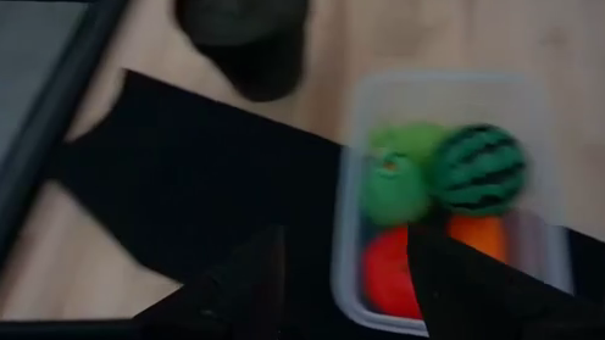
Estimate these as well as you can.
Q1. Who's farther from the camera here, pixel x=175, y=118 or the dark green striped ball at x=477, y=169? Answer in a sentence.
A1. Between pixel x=175, y=118 and the dark green striped ball at x=477, y=169, the greater distance from the camera belongs to pixel x=175, y=118.

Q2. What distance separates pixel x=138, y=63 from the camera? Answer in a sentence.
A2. The distance between the lens and pixel x=138, y=63 is 17.8 inches.

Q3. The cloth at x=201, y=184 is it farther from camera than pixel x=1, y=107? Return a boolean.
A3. False

